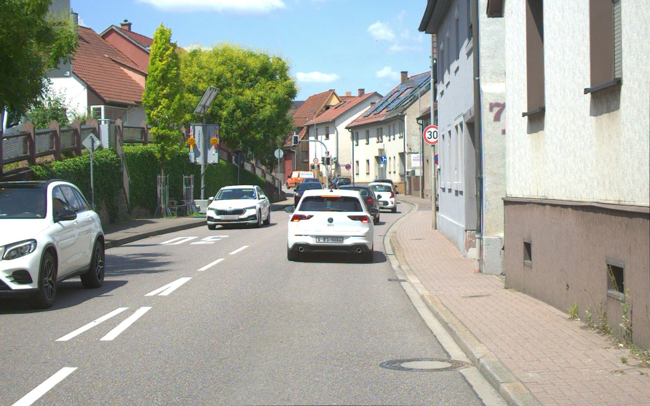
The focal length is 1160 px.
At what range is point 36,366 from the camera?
9.82 metres

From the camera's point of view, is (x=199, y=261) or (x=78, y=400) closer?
(x=78, y=400)

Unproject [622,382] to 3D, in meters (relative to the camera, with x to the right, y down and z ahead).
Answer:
(2.22, 1.35, 8.59)

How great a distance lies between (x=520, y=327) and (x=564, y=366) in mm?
2586

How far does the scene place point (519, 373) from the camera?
9.10 metres

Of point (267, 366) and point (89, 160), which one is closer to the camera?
point (267, 366)

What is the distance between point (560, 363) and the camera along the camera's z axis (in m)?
9.42

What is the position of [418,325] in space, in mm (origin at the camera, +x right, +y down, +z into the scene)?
(1072, 1410, 13027)

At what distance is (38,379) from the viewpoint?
9105 millimetres

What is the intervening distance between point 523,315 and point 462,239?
1481 cm

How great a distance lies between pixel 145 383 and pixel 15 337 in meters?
3.31

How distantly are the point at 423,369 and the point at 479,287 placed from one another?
7945 millimetres

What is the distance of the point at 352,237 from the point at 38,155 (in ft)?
33.3

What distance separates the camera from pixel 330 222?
2243 centimetres

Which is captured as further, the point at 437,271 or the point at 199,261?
the point at 199,261

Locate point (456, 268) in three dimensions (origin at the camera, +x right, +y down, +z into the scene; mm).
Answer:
(2496, 1295, 21733)

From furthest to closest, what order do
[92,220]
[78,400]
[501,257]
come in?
[501,257]
[92,220]
[78,400]

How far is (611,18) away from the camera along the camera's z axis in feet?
36.4

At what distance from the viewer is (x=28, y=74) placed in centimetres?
2149

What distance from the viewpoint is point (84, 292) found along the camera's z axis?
16914mm

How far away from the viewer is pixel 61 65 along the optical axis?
2388cm

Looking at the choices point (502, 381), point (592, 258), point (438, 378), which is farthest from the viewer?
point (592, 258)

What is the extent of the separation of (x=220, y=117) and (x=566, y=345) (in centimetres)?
5152
